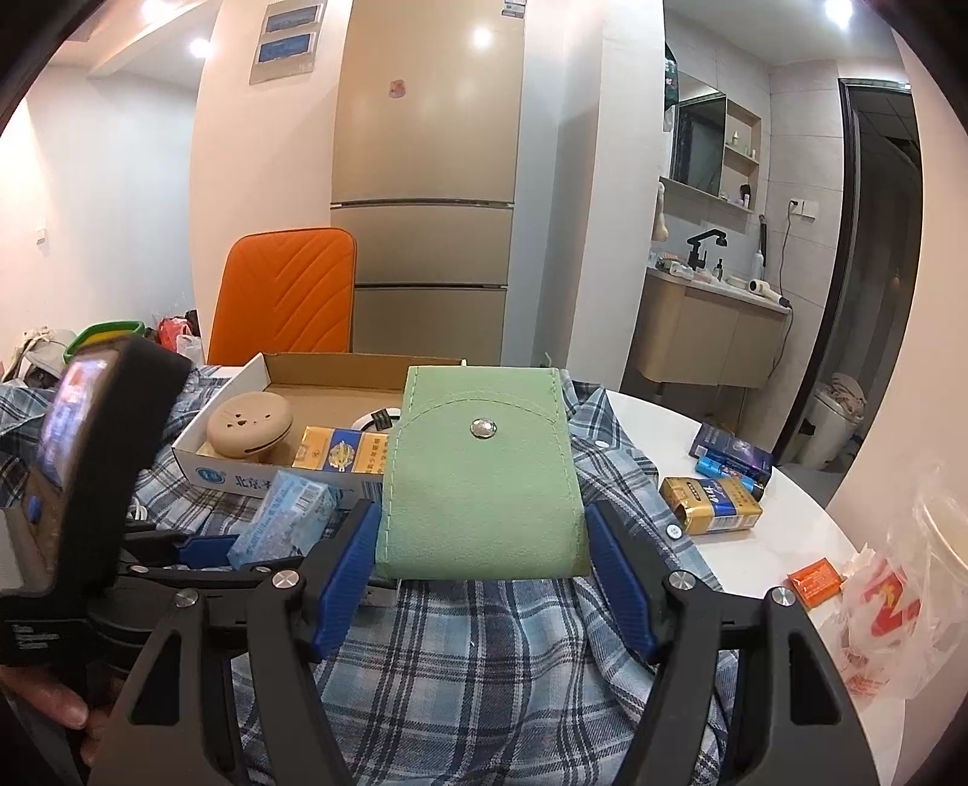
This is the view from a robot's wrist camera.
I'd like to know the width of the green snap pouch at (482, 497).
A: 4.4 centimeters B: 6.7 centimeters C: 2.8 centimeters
B

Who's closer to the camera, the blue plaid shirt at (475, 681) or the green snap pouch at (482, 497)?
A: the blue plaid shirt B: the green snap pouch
B

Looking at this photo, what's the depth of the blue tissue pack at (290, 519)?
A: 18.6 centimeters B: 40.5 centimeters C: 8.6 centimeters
A

